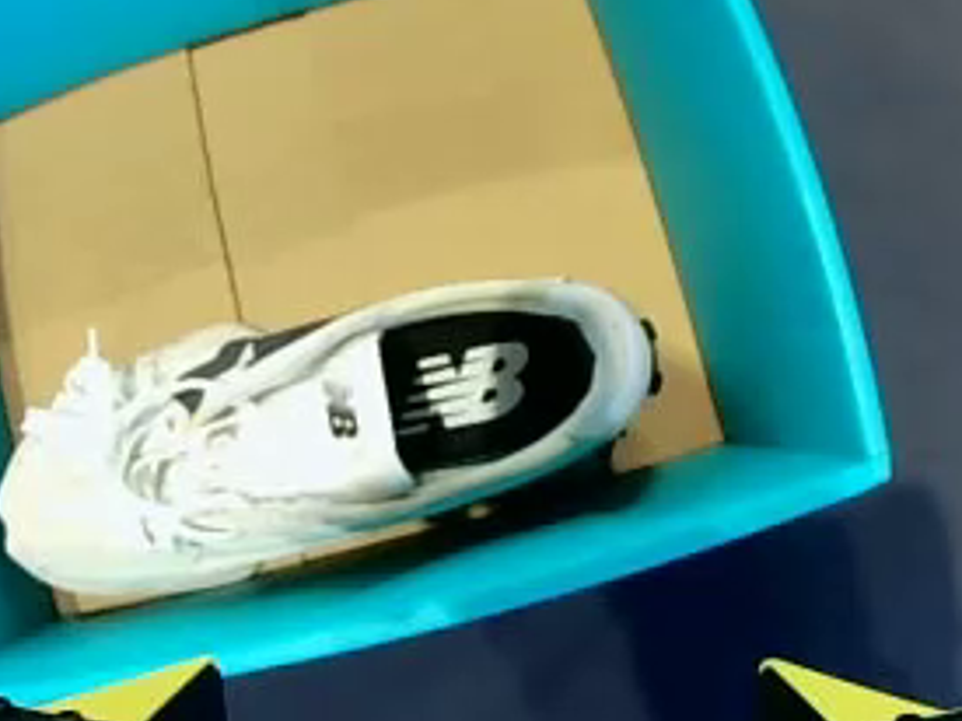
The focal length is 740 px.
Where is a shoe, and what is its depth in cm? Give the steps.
Pixel: (201, 463)
Edges: (309, 326), (342, 540)
Size in the image = √((342 - 309)² + (540 - 326)²) = 217 px
Actual size ≈ 7.3 cm
Depth = focal length × actual size / size in the image = 740 × 7.3 / 217 = 24.9 cm
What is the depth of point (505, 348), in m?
0.29
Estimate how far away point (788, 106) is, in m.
0.21
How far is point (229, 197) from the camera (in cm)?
33.7
